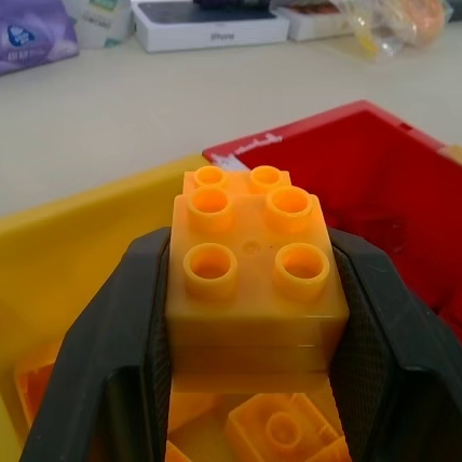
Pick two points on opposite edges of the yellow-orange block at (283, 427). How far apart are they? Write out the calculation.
Actual span ~ 4.0 cm
Edges: (225, 427), (333, 427)
Apparent span = 333 - 225 = 108 px
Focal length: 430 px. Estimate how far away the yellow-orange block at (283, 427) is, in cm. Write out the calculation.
Depth = focal length * actual span / apparent span = 430 * 4.0 / 108 = 15.9 cm
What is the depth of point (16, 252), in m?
0.152
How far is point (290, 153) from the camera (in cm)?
21.5
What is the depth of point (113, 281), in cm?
7.3
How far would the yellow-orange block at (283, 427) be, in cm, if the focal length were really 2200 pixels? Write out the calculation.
Depth = focal length * actual span / apparent span = 2200 * 4.0 / 108 = 81.5 cm
